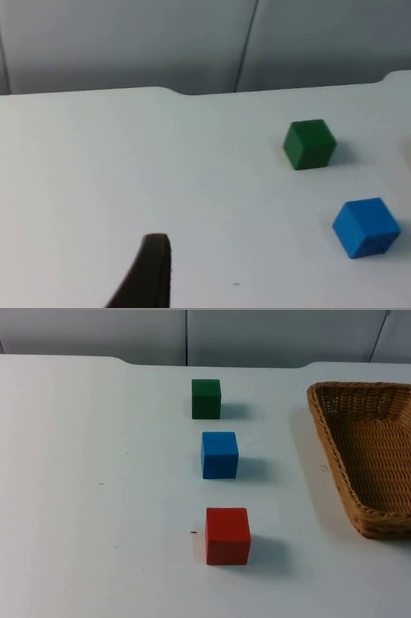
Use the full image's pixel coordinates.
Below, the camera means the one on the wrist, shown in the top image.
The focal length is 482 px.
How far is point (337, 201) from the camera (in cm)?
65.7
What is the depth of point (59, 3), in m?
0.75
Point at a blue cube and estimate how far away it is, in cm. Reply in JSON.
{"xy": [365, 226], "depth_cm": 56.9}
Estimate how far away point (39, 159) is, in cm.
68.5
